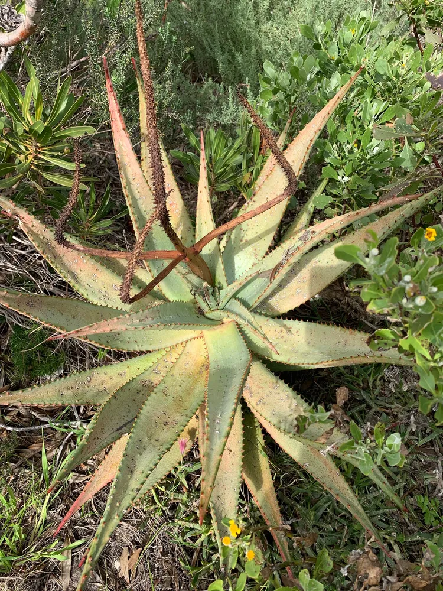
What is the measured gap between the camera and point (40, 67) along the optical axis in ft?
8.29

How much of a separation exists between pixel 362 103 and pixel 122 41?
1552 millimetres

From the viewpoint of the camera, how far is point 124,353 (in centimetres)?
248

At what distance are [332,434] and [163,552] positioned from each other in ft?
3.64

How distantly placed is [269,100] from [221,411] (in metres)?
1.68

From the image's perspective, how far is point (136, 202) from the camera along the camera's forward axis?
1.91 m

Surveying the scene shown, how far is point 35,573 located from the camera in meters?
2.11

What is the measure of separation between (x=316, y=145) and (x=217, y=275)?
0.91 m

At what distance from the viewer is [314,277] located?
71.0 inches

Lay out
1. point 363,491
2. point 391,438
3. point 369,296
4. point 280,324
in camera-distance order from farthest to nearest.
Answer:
point 363,491 > point 280,324 > point 391,438 > point 369,296

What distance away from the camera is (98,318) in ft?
5.98

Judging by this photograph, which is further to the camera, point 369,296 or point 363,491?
point 363,491

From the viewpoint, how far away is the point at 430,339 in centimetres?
120

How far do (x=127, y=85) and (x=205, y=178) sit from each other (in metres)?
1.08

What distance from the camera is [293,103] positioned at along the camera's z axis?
2330mm

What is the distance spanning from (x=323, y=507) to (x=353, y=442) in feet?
2.76

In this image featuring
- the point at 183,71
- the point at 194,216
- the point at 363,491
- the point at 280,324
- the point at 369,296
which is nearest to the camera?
the point at 369,296

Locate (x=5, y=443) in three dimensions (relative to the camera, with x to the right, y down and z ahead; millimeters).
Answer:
(-1114, 764, 2301)

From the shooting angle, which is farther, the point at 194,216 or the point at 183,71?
the point at 183,71

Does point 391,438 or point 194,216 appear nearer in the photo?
point 391,438

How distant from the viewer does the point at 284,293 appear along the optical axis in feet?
6.06

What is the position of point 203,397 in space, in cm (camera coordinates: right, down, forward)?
(-7, 38, 167)

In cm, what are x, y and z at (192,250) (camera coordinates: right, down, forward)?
(-10, -16, 156)
